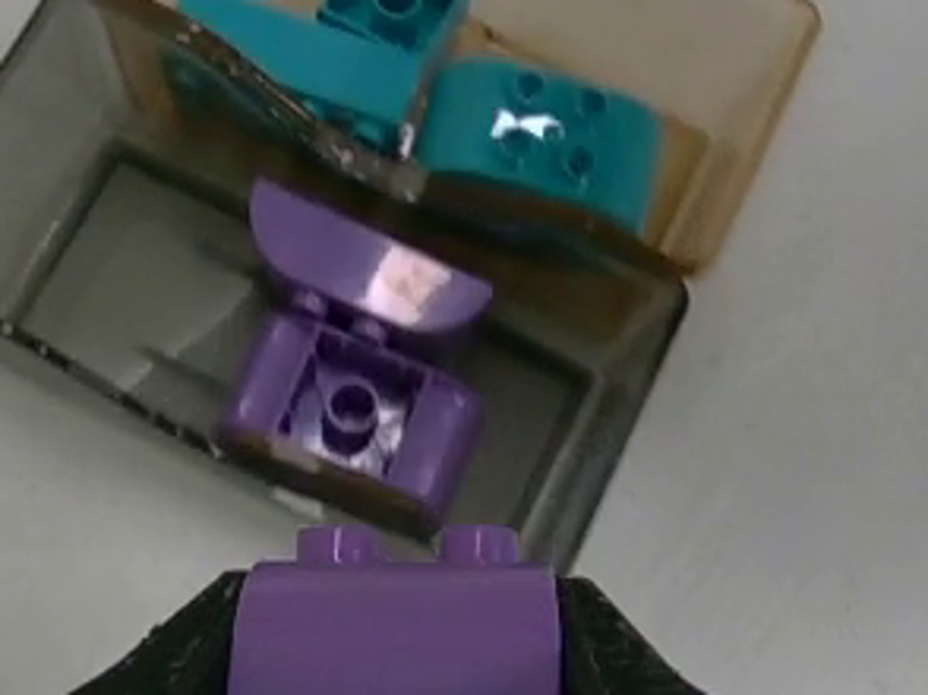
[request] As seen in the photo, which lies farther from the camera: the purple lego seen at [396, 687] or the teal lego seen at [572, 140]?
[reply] The teal lego
